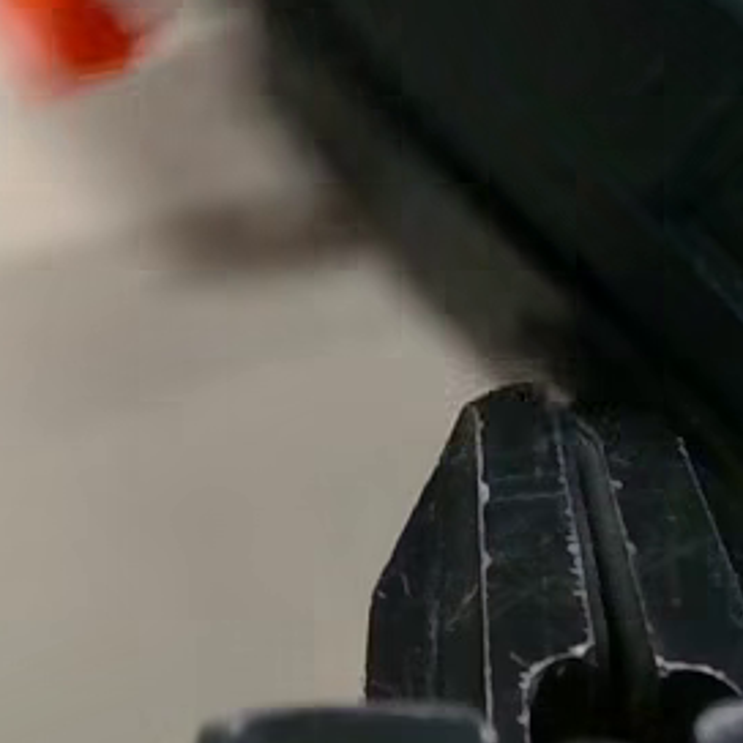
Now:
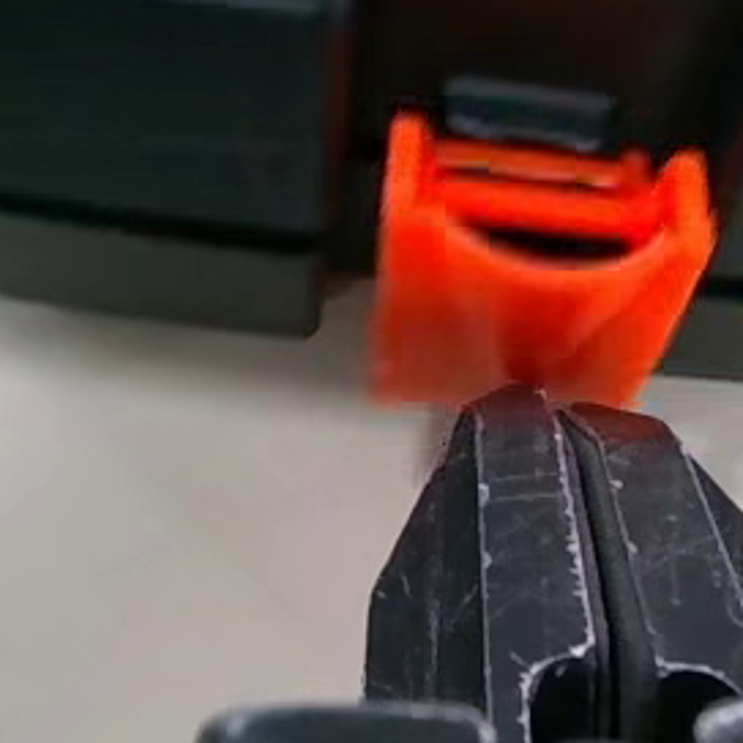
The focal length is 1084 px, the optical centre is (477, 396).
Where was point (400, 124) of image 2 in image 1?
moved
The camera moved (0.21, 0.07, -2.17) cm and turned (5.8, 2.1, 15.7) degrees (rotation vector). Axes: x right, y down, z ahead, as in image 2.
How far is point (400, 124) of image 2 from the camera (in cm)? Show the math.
Same point in image 1: it moved, so can't triangulate
Estimated depth ≈ 8.9 cm
